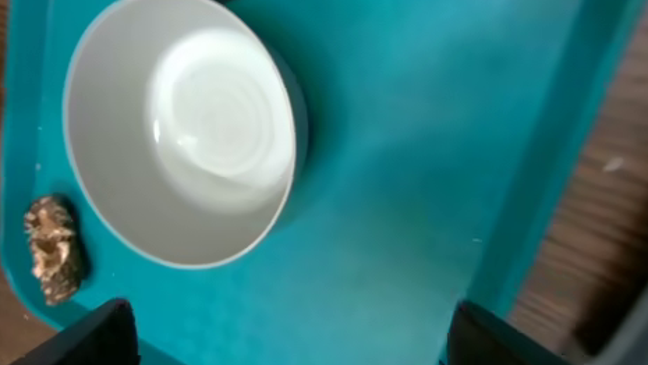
| camera depth of the spot at pixel (x=404, y=336) (millimetres) | 230 |
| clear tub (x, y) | Not visible |
| extra depth of the spot at pixel (x=212, y=335) over the spot at pixel (x=573, y=190) (millimetres) | 81 |
